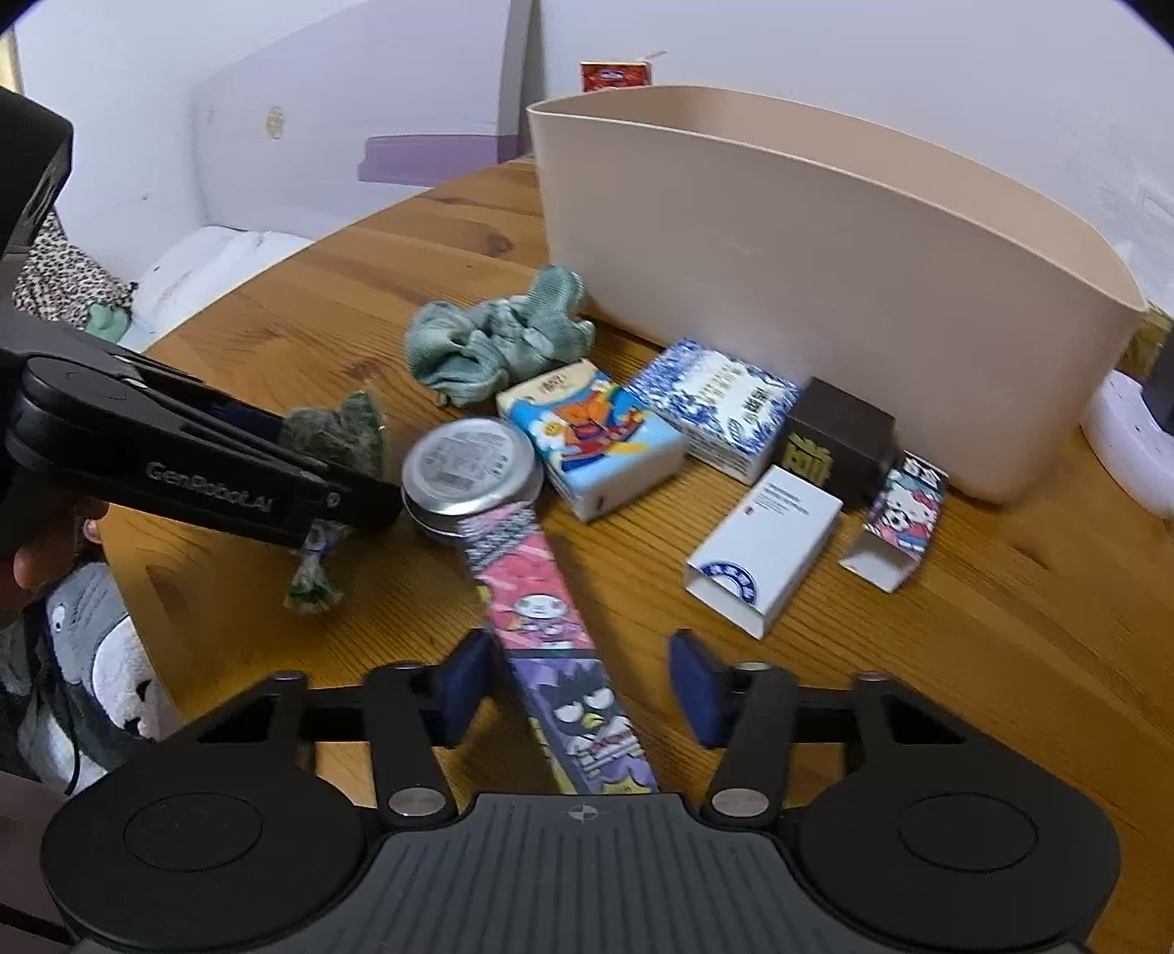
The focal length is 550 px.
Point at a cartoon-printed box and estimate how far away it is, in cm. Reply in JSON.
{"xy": [580, 726], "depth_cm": 13.2}
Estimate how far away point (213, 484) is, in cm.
11.0
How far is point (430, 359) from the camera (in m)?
0.220
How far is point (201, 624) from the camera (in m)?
0.175
